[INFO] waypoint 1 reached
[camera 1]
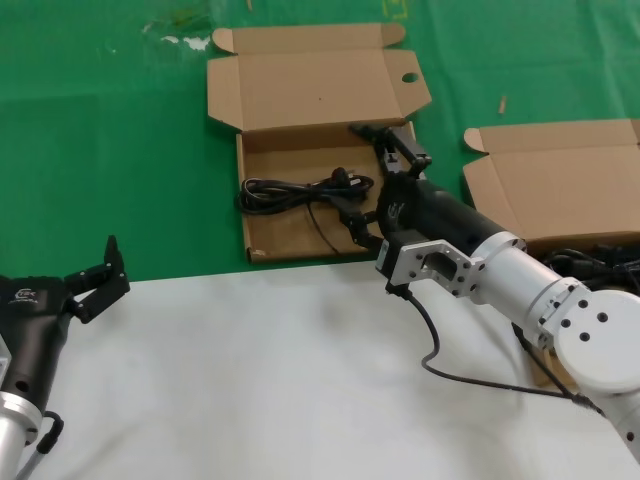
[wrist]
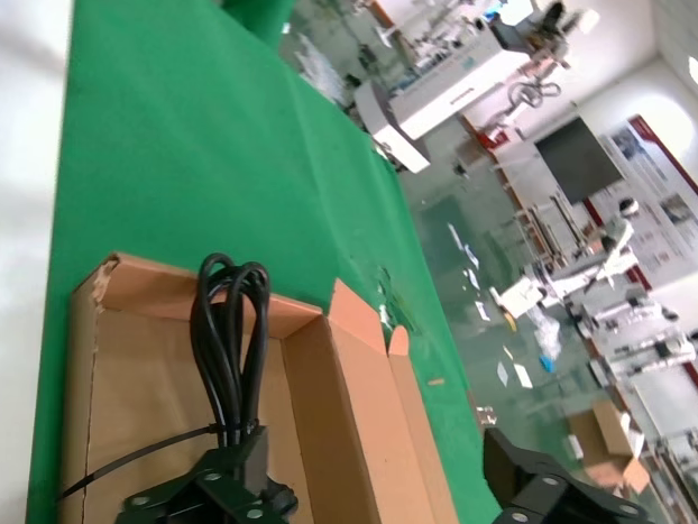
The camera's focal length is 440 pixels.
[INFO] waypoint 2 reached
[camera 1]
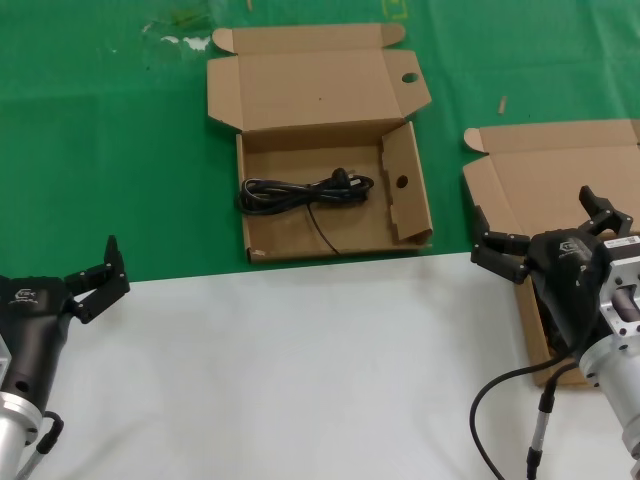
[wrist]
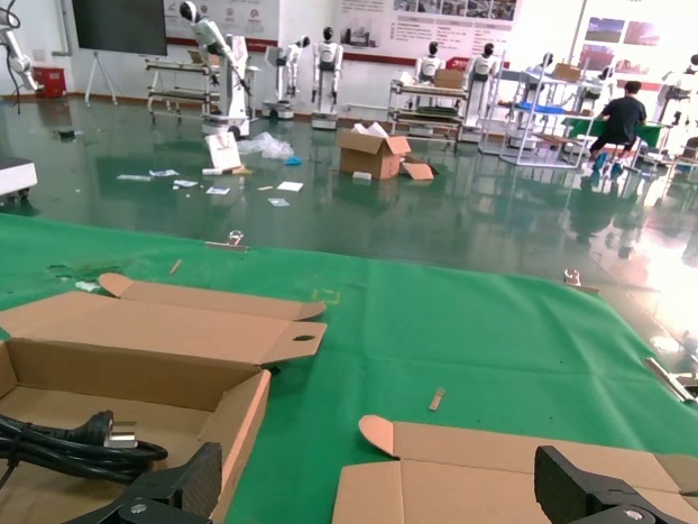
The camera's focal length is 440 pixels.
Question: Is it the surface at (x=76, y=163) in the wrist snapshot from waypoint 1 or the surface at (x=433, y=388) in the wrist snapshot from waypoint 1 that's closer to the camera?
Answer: the surface at (x=76, y=163) in the wrist snapshot from waypoint 1

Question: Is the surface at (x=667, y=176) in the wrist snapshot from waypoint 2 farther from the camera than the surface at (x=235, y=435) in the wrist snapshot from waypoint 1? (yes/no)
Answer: yes

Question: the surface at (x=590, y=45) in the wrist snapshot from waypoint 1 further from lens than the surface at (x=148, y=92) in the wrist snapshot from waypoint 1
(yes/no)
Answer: yes

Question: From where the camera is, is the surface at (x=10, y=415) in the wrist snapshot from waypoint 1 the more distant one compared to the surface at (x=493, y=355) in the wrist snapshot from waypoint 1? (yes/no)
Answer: no

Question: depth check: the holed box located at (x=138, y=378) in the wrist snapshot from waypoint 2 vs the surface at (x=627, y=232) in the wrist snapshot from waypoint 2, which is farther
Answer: the surface at (x=627, y=232) in the wrist snapshot from waypoint 2

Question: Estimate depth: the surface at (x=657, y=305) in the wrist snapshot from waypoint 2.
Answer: 234.5 cm

